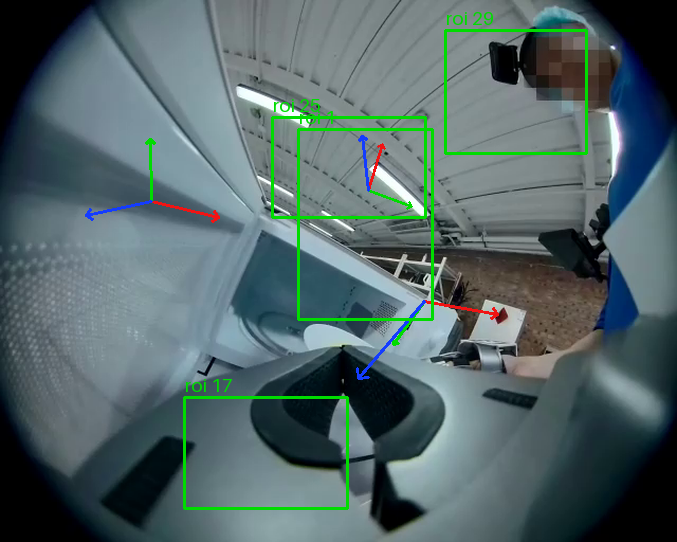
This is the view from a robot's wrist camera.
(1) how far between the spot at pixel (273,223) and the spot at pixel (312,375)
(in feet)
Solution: 0.6
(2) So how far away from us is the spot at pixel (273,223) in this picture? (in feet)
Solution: 0.6
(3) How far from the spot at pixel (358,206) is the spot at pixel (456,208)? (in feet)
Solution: 7.8
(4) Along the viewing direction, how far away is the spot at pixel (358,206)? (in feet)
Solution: 13.2
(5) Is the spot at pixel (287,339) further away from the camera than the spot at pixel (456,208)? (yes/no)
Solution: No
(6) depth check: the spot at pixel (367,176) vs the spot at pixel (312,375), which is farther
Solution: spot at pixel (367,176)
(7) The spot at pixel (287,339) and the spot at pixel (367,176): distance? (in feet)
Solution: 10.9
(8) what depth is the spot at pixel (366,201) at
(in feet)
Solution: 12.5
